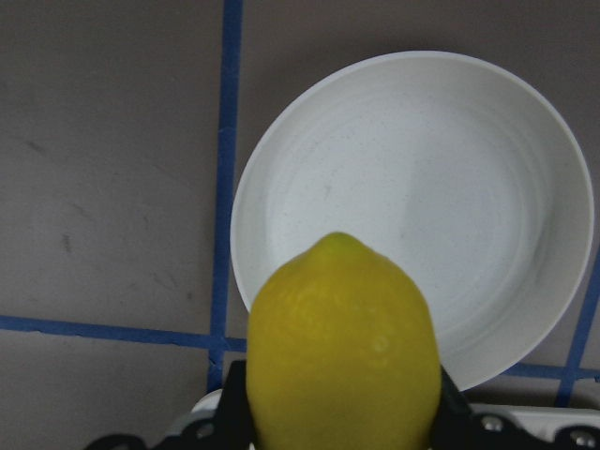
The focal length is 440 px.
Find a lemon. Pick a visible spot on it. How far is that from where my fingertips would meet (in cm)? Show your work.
Where the fingertips would meet: pixel (333, 382), depth ≈ 16.0 cm
Lemon: pixel (342, 375), depth ≈ 11.8 cm
Forward = object depth − fingertip depth = 11.8 − 16.0 = -4.2 cm
Right of the fingertips ≈ -0.1 cm
Down from the fingertips ≈ -1.7 cm
Straight-line distance = √(forward² + right² + down²) = √((-4.2)² + (-0.1)² + (-1.7)²) = 4.5 cm
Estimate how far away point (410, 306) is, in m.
0.135
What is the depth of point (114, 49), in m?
0.235
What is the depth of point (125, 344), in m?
0.284
